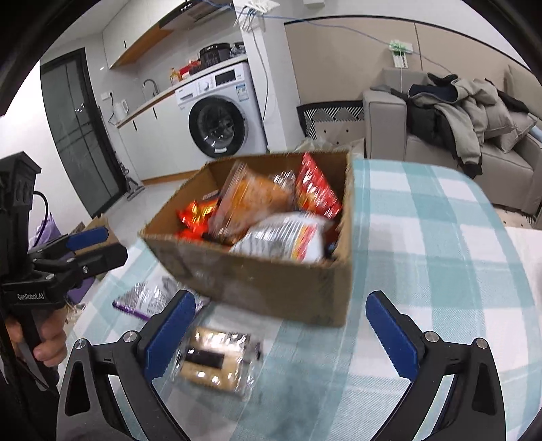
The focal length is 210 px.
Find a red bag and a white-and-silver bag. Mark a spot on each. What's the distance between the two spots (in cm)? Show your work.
Red bag: at (317, 190), depth ≈ 24.0 cm
White-and-silver bag: at (288, 237), depth ≈ 17.3 cm
Offset across the image ≈ 6.6 cm
Depth offset = 24.0 − 17.3 = 6.7 cm
Distance = √(offset across the image² + depth offset²) = √(6.6² + 6.7²) = 9.4 cm
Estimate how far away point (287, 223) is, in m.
0.18
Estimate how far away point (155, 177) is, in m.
2.37
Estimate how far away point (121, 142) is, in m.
2.05
